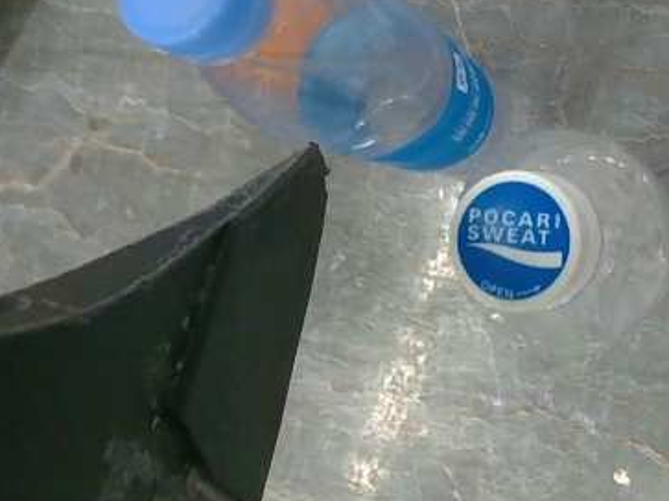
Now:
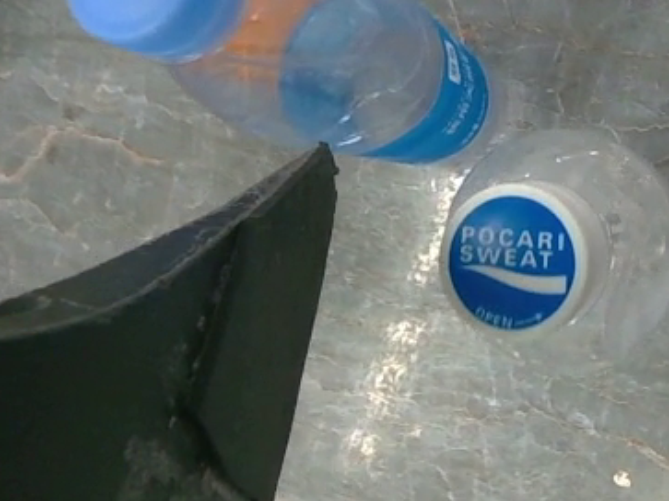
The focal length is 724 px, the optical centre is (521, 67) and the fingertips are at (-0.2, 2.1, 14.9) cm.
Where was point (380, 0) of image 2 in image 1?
[395, 14]
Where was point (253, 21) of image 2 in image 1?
[280, 29]
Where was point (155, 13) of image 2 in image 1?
[198, 19]
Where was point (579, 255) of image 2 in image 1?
[574, 233]
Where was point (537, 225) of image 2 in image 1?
[537, 207]
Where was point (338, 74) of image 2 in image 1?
[354, 81]
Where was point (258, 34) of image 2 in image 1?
[283, 41]
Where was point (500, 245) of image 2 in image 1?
[503, 225]
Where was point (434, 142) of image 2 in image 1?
[442, 149]
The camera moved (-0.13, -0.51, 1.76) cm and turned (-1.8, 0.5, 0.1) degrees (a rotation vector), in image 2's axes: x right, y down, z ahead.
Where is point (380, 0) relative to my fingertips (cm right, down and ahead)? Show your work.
Same point in image 1: (395, 14)
Lens distortion: small
Corrected for the turn = (395, 14) rotated by (1.8, -0.5, -0.1) degrees = (388, -9)
Parallax in y = -9 - 0 = -9 px, too small to triangulate
Depth by eye: about 22.3 cm
Right of the camera = (x - centre x) * depth / focal length = (380 - 521) * 22.3 / 724 = -4.3 cm
Down from the camera = (y - centre y) * depth / focal length = (0 - 67) * 22.3 / 724 = -2.1 cm
From the fingertips = (right, down, depth) - fingertips = (-4.3, -2.1, 22.3) - (-0.2, 2.1, 14.9) = (-4.1, -4.2, 7.4) cm
Between the fingers? no
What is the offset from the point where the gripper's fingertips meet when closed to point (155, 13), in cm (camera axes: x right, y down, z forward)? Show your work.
Same point in image 1: (198, 19)
Lens distortion: small
Corrected for the turn = (198, 19) rotated by (1.8, -0.5, -0.1) degrees = (189, -4)
Parallax in x = 189 - 155 = 34 px
Pixels from centre = 189 - 521 = -332 px
Depth = (focal length * move right - pixels from centre * move ahead) / parallax = (724 * (-0.13) - (-332) * 1.76) / 34 = (-94.12 - (-584.32)) / 34 = 490.2 / 34 = 14.4 cm
Right of the camera = (x - centre x) * depth / focal length = (155 - 521) * 14.4 / 724 = -7.3 cm
Down from the camera = (y - centre y) * depth / focal length = (13 - 67) * 14.4 / 724 = -1.1 cm
From the fingertips = (right, down, depth) - fingertips = (-7.3, -1.1, 14.4) - (-0.2, 2.1, 14.9) = (-7.1, -3.2, -0.5) cm
Between the fingers? no
